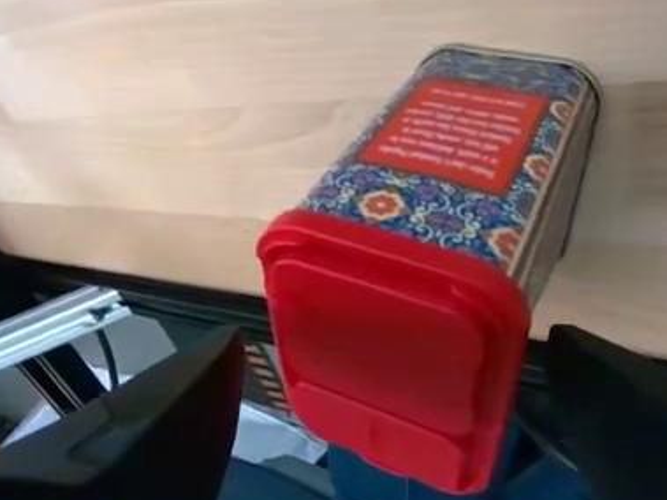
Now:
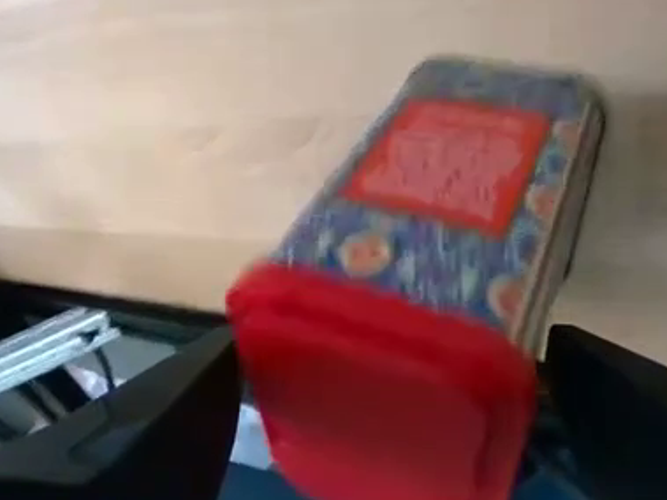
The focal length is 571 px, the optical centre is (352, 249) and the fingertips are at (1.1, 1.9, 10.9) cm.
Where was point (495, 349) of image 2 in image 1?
[495, 283]
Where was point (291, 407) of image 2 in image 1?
[311, 343]
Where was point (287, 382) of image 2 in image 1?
[309, 317]
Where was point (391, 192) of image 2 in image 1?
[404, 157]
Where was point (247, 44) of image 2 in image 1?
[272, 31]
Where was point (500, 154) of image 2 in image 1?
[502, 127]
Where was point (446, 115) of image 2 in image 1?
[454, 95]
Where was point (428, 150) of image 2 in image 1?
[437, 123]
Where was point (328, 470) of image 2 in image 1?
[346, 411]
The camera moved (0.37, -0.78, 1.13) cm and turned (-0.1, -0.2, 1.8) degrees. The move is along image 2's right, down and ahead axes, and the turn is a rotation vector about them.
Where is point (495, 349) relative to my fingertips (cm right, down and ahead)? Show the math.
In image 1: (495, 283)
Lens distortion: small
Corrected for the turn = (495, 283) rotated by (0.1, 0.2, -1.8) degrees = (498, 277)
Shift in y = 277 − 349 = -72 px
Pixels from centre = 277 − 249 = 28 px
Depth = (focal length × move down − pixels from centre × move ahead) ÷ shift = (571 × (-0.78) − 28 × 1.13) ÷ (-72) = (-445.38 − 31.64) ÷ (-72) = -477.02 ÷ (-72) = 6.6 cm
Right of the camera = (x − centre x) × depth ÷ focal length = (495 − 352) × 6.6 ÷ 571 = 1.7 cm
Down from the camera = (y − centre y) × depth ÷ focal length = (349 − 249) × 6.6 ÷ 571 = 1.2 cm
Offset = (right, down, depth) − fingertips = (1.7, 1.2, 6.6) − (1.1, 1.9, 10.9) = (0.6, -0.7, -4.3) cm
Between the fingers? no
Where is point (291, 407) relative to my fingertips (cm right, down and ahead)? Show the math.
In image 1: (311, 343)
Lens distortion: small
Corrected for the turn = (311, 343) rotated by (0.1, 0.2, -1.8) degrees = (316, 343)
Shift in y = 343 − 407 = -64 px
Pixels from centre = 343 − 249 = 94 px
Depth = (focal length × move down − pixels from centre × move ahead) ÷ shift = (571 × (-0.78) − 94 × 1.13) ÷ (-64) = (-445.38 − 106.22) ÷ (-64) = -551.6 ÷ (-64) = 8.6 cm
Right of the camera = (x − centre x) × depth ÷ focal length = (291 − 352) × 8.6 ÷ 571 = -0.9 cm
Down from the camera = (y − centre y) × depth ÷ focal length = (407 − 249) × 8.6 ÷ 571 = 2.4 cm
Offset = (right, down, depth) − fingertips = (-0.9, 2.4, 8.6) − (1.1, 1.9, 10.9) = (-2.0, 0.5, -2.3) cm
Between the fingers? yes
